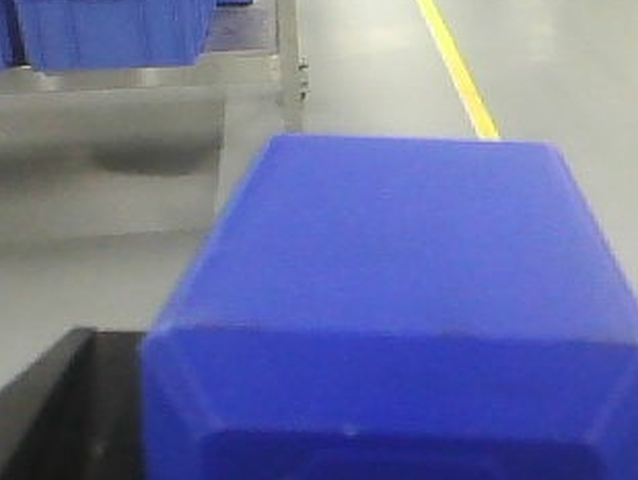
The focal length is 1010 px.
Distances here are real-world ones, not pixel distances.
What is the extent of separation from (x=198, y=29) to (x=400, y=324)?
198.0 cm

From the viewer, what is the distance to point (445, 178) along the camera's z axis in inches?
4.33

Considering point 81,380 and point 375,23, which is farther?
point 375,23

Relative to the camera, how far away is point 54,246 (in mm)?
2223

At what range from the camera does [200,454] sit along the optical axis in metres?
0.076

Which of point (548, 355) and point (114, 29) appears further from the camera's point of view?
point (114, 29)

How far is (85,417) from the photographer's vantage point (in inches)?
3.81

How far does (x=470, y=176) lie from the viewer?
11.1 cm

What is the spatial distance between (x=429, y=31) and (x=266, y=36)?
49.48 inches

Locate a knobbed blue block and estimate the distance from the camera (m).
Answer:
(406, 256), 0.093 m

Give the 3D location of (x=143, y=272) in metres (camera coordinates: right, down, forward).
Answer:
(-0.353, 0.066, 2.104)

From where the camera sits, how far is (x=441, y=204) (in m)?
0.103

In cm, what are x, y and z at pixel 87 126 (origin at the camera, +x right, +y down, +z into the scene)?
(-61.8, -30.5, 278.3)

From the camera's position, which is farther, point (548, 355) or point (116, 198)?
point (116, 198)

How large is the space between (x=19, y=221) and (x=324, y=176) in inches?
91.24

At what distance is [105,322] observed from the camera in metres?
1.938

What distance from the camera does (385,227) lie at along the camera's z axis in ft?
0.324
